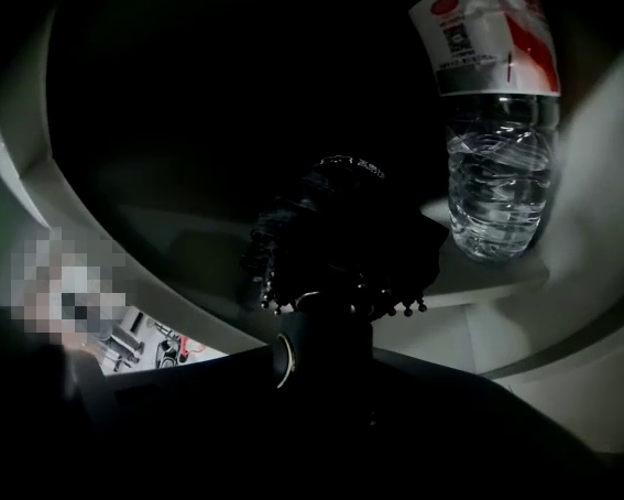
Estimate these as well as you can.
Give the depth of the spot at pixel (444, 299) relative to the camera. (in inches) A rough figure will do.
4 in
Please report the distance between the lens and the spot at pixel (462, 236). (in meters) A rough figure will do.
0.10 m
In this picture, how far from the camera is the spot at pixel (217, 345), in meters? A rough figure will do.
0.13 m
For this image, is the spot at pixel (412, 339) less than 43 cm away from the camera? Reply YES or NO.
YES
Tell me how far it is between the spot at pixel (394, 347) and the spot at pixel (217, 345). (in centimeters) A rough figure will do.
29 cm
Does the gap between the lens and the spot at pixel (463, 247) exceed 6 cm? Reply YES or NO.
YES
